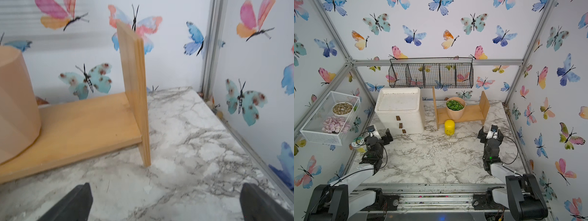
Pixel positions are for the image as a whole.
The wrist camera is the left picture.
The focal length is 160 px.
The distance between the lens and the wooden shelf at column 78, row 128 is 30 cm.
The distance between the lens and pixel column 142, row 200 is 27 cm.
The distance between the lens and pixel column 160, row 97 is 52 cm.
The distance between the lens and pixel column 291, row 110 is 28 cm.
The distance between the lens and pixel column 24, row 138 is 25 cm.
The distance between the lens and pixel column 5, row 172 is 24 cm.
